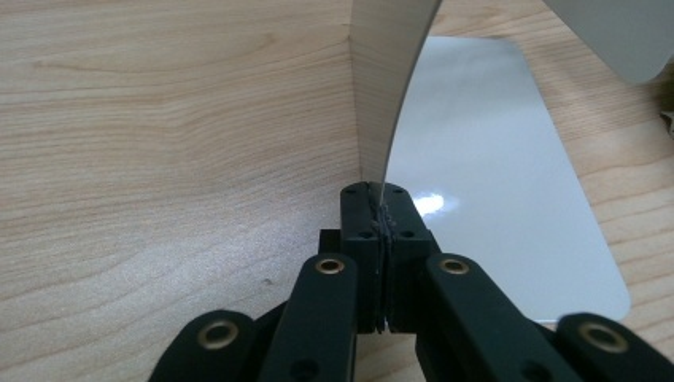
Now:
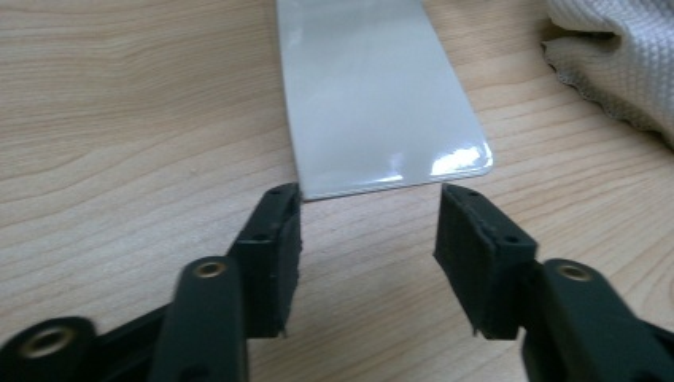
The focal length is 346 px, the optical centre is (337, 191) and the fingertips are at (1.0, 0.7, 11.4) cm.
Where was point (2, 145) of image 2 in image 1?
[38, 241]
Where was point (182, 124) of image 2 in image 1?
[249, 216]
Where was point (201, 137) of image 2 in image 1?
[273, 234]
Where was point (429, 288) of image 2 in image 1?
out of view
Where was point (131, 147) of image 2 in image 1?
[192, 244]
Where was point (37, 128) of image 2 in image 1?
[80, 217]
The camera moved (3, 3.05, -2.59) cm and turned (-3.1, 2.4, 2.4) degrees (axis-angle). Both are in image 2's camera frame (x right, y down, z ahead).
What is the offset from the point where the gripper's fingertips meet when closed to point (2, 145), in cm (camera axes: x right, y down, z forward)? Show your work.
Match in image 1: (38, 241)
Lens distortion: small
Corrected for the turn = (38, 241) rotated by (3.1, -2.4, -2.4) degrees = (16, 237)
Shift in y = 237 - 145 = 92 px
Pixels from centre = 237 - 191 = 46 px
Depth = (focal length * move down - pixels from centre * move ahead) / shift = (346 * 3.05 - 46 * (-2.59)) / 92 = (1055.3 - (-119.14)) / 92 = 1174.44 / 92 = 12.8 cm
Right of the camera = (x - centre x) * depth / focal length = (2 - 337) * 12.8 / 346 = -12.4 cm
Down from the camera = (y - centre y) * depth / focal length = (145 - 191) * 12.8 / 346 = -1.7 cm
From the fingertips = (right, down, depth) - fingertips = (-12.4, -1.7, 12.8) - (1.0, 0.7, 11.4) = (-13.4, -2.4, 1.4) cm
Between the fingers? no
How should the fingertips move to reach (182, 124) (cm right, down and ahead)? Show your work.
Match in image 1: (249, 216)
Lens distortion: small
Corrected for the turn = (249, 216) rotated by (3.1, -2.4, -2.4) degrees = (234, 201)
Shift in y = 201 - 124 = 77 px
Pixels from centre = 201 - 191 = 10 px
Depth = (focal length * move down - pixels from centre * move ahead) / shift = (346 * 3.05 - 10 * (-2.59)) / 77 = (1055.3 - (-25.9)) / 77 = 1081.2 / 77 = 14.0 cm
Right of the camera = (x - centre x) * depth / focal length = (182 - 337) * 14.0 / 346 = -6.3 cm
Down from the camera = (y - centre y) * depth / focal length = (124 - 191) * 14.0 / 346 = -2.7 cm
From the fingertips = (right, down, depth) - fingertips = (-6.3, -2.7, 14.0) - (1.0, 0.7, 11.4) = (-7.3, -3.4, 2.6) cm
Between the fingers? no
